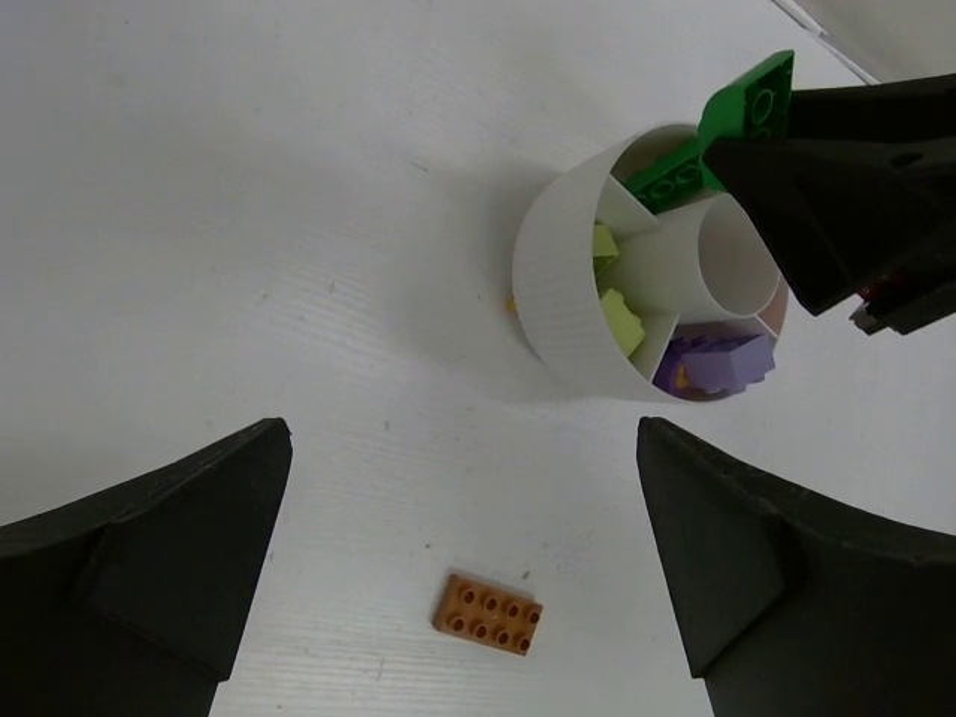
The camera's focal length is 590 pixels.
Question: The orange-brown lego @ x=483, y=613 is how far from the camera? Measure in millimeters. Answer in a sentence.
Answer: From where the picture was taken, the orange-brown lego @ x=483, y=613 is about 342 mm away.

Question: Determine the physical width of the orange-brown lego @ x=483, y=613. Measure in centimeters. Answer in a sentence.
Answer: The span of the orange-brown lego @ x=483, y=613 from edge to edge is 3 cm.

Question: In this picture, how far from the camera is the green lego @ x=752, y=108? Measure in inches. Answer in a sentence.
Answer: From the viewpoint of this photo, the green lego @ x=752, y=108 is 9 in away.

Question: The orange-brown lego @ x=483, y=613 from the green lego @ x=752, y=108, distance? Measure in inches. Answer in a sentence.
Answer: As the crow flies, the orange-brown lego @ x=483, y=613 to the green lego @ x=752, y=108 is 11 in.

